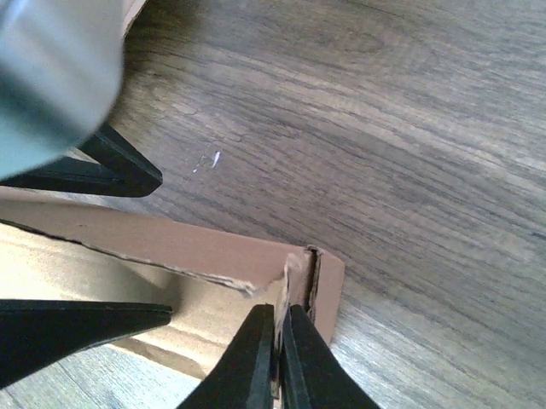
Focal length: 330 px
> What's the range from the camera to the surface at 255,342?
Around 0.071 m
> Is it the surface at 471,74 or the surface at 316,67 that's closer to the camera?
The surface at 471,74
> Am I right that the surface at 214,191 is closer to the camera than the surface at 39,354, or not?
No
> How far is the surface at 386,72 from me, looking through this camera?
Around 0.210 m
> What's the z-distance of the surface at 357,192 from the camera?
Around 0.199 m
